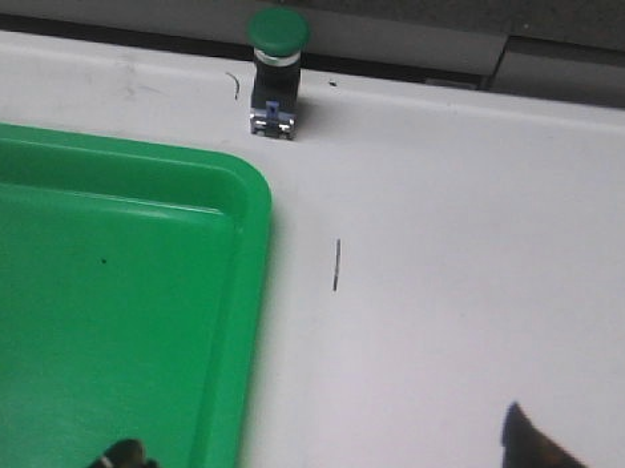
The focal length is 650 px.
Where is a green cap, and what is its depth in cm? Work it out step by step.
Position in the image: (279, 32)
Endpoints: (248, 31), (309, 31)
Size in the image = 309 - 248 = 61 px
Real size ≈ 3.6 cm
Depth = focal length × real size / size in the image = 650 × 3.6 / 61 = 38.4 cm
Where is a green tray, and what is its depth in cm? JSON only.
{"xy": [77, 273], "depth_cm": 37.9}
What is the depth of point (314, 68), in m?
0.489
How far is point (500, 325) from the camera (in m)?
0.391
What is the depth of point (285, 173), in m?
0.434
